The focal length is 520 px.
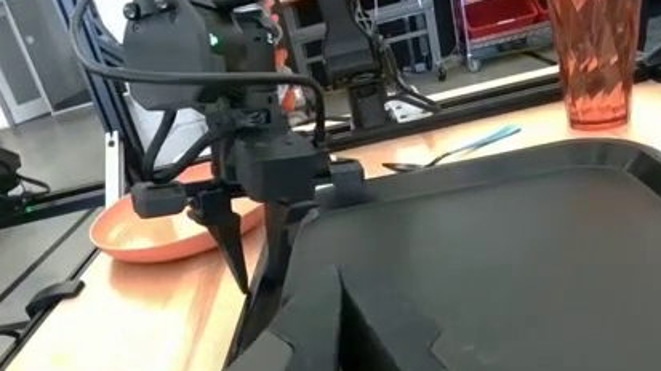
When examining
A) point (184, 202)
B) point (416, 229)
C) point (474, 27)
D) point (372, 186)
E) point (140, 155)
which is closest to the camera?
point (184, 202)

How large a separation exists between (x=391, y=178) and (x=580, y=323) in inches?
9.92

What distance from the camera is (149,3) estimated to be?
0.991 feet

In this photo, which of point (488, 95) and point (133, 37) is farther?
point (488, 95)

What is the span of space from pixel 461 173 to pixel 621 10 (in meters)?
0.23

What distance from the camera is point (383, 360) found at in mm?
70

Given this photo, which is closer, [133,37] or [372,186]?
[133,37]

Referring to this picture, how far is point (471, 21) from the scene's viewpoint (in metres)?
4.30

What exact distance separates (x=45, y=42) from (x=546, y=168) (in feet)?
16.30

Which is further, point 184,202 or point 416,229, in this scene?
point 416,229

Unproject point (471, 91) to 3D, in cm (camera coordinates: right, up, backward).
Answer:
(21.0, 14.1, -80.3)

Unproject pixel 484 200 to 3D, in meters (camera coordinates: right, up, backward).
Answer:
(0.142, -0.015, -0.497)

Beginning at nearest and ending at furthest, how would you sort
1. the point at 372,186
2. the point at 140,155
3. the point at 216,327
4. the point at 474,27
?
the point at 216,327 < the point at 372,186 < the point at 140,155 < the point at 474,27

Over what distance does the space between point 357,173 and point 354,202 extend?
135 mm

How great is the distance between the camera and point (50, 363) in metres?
0.41

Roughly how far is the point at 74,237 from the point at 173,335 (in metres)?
2.94

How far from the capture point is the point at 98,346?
0.42 meters

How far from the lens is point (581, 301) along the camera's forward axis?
1.120ft

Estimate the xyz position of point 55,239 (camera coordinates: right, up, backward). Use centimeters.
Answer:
(-168.3, -32.8, -299.5)

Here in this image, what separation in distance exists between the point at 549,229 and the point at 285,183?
0.742 ft

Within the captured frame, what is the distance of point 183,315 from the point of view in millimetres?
435

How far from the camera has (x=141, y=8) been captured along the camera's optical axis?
304 millimetres

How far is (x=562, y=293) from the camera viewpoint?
352mm
